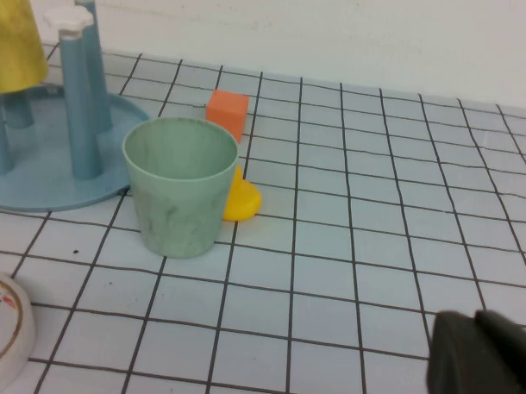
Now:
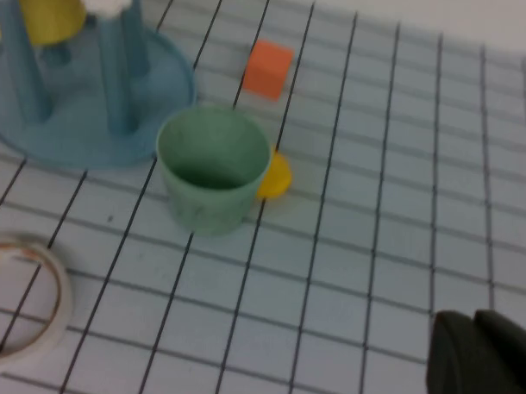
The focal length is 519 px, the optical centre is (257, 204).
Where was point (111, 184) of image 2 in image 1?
[76, 221]
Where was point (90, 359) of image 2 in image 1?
[57, 390]
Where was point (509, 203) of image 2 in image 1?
[476, 211]
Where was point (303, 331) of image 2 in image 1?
[293, 340]
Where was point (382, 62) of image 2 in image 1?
[332, 109]
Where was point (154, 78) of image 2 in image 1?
[117, 131]
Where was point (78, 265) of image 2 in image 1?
[42, 298]
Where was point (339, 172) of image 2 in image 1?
[307, 194]
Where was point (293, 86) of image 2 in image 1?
[252, 131]
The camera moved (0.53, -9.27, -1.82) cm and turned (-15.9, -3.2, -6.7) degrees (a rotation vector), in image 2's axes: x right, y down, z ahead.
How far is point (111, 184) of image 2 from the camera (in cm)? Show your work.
Same point in image 1: (76, 221)
Lens distortion: small
Corrected for the turn = (76, 221) rotated by (15.9, 3.2, 6.7) degrees = (110, 55)
Disparity in y = 55 - 184 = -129 px
Pixels from centre = 55 - 204 = -149 px
Depth = (focal length · move down - pixels from centre · move ahead) / disparity = (519 · (-9.27) - (-149) · (-1.82)) / (-129) = (-4811.13 - 271.18) / (-129) = -5082.31 / (-129) = 39.4 cm
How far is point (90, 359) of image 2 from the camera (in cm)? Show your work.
Same point in image 1: (57, 390)
Lens distortion: small
Corrected for the turn = (57, 390) rotated by (15.9, 3.2, 6.7) degrees = (88, 216)
Disparity in y = 216 - 359 = -143 px
Pixels from centre = 216 - 204 = 12 px
Depth = (focal length · move down - pixels from centre · move ahead) / disparity = (519 · (-9.27) - 12 · (-1.82)) / (-143) = (-4811.13 - (-21.84)) / (-143) = -4789.29 / (-143) = 33.5 cm
